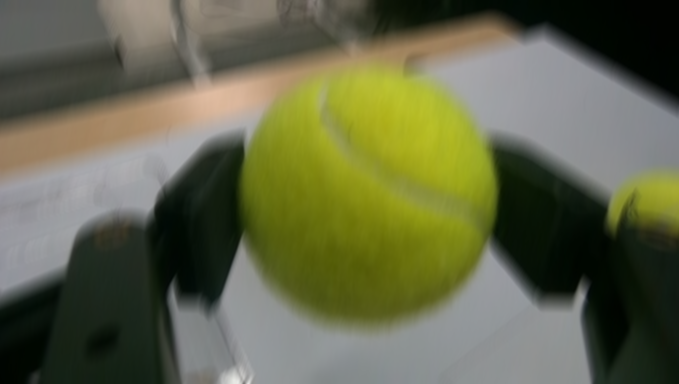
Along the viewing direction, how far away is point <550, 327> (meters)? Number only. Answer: 0.252
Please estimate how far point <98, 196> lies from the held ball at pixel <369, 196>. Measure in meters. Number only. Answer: 0.294
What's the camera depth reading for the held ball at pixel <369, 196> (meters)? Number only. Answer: 0.074
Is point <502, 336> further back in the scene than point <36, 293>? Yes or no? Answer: Yes.
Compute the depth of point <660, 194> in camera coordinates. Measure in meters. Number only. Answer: 0.272
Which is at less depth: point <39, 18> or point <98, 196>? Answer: point <98, 196>
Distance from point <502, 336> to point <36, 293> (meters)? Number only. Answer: 0.261
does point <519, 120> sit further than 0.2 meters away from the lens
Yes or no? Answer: Yes.
